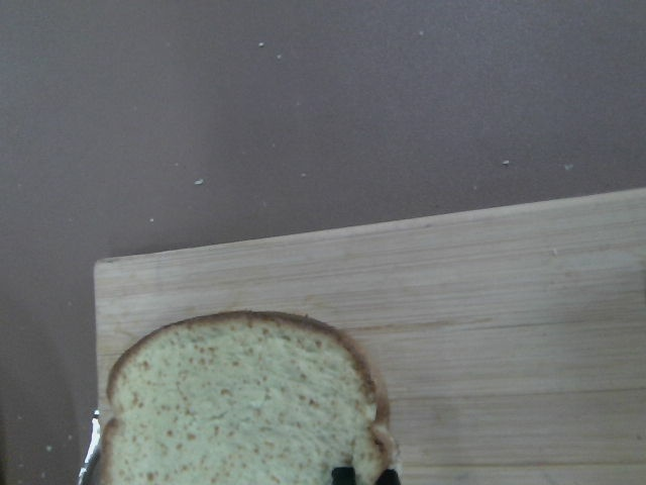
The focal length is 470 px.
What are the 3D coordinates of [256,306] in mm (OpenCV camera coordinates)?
(-27, 26, 186)

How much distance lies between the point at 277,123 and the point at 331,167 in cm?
3.4

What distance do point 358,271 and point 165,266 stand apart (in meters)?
0.083

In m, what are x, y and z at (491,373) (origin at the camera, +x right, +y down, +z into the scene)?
(0.058, 0.046, 0.163)

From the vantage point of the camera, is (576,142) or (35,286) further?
(35,286)

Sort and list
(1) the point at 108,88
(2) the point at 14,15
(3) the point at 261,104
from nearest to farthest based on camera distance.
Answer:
(3) the point at 261,104, (1) the point at 108,88, (2) the point at 14,15

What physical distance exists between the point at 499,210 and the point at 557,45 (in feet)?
0.248

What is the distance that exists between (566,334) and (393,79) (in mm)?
122

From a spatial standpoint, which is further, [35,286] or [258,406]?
[35,286]

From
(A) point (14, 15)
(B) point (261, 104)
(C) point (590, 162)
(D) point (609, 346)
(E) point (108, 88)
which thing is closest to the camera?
(D) point (609, 346)

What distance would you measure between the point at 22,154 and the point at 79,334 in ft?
0.335

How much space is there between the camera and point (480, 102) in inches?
7.54

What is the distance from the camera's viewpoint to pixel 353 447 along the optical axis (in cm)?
15.3

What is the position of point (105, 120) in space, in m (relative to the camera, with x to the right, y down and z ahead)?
(-0.110, -0.061, 0.235)

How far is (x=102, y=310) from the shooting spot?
202mm

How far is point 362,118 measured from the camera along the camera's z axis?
20.3 centimetres

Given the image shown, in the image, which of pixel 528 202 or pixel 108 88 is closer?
pixel 528 202

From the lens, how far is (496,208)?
0.170 m

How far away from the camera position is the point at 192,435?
0.542 ft

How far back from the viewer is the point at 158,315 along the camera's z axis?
19.5 centimetres

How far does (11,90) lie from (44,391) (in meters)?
0.161

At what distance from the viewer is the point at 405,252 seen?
175 millimetres

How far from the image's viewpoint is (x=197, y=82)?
22.5cm
